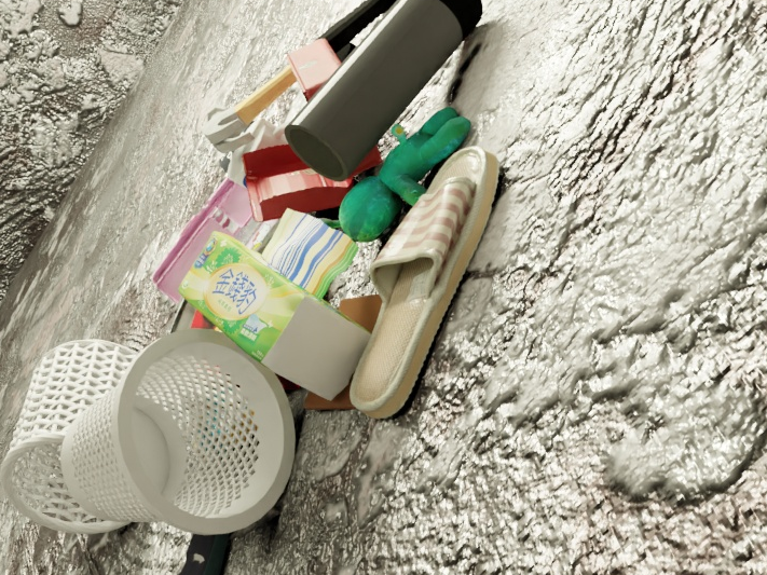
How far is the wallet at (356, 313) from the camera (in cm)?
96.6
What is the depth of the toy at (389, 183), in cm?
100.4
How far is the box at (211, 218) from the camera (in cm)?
138.7
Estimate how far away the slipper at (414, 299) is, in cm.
87.9
